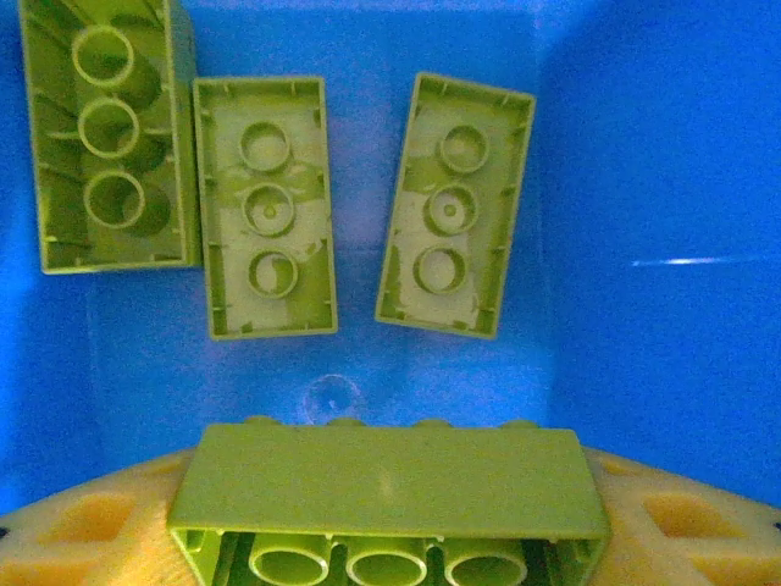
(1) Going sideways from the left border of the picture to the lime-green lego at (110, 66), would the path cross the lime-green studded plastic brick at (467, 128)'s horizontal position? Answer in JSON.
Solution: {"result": "no"}
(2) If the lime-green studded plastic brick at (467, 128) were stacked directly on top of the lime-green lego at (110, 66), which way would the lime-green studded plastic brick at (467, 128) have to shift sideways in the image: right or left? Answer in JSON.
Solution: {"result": "left"}
